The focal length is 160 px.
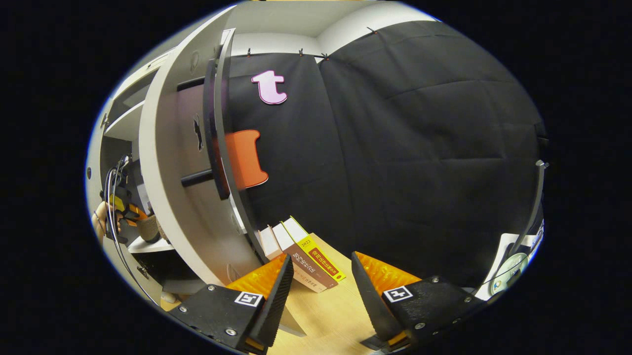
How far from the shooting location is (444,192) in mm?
504

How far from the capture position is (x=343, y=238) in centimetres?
102.0

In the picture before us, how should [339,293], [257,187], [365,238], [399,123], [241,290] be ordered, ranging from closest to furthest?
1. [241,290]
2. [339,293]
3. [399,123]
4. [257,187]
5. [365,238]

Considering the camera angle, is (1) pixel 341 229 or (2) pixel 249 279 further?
(1) pixel 341 229

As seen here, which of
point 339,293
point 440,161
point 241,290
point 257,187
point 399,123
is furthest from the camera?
point 257,187

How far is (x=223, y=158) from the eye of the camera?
0.28 metres

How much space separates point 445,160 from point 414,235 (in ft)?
1.60

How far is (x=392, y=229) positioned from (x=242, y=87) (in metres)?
1.28

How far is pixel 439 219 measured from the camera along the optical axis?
54.6 centimetres

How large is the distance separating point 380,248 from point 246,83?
4.761ft

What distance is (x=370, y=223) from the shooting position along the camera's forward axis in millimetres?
943

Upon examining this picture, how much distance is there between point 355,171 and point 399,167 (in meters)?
0.30

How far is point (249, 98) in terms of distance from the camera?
2.282ft

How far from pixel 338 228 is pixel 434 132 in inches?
33.02

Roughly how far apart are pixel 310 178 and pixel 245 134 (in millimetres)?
447

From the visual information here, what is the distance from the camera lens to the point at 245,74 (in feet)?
2.16

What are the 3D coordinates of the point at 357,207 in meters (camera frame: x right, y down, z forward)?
(0.265, 0.195, 0.992)

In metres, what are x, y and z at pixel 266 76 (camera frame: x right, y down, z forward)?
(-0.300, -0.717, 0.715)

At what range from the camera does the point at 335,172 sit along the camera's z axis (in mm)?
946

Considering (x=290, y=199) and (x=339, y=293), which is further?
(x=290, y=199)

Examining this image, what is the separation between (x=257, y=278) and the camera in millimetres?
92

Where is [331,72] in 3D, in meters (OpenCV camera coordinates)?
(0.103, -0.884, 0.864)
